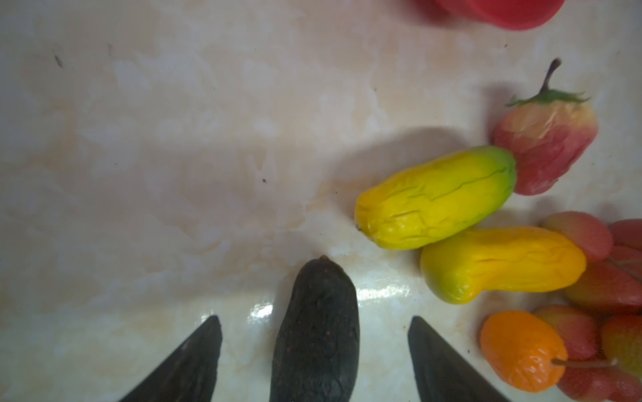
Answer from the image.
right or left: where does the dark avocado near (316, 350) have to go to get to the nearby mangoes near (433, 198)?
Right
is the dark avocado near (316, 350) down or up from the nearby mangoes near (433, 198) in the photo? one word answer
Down
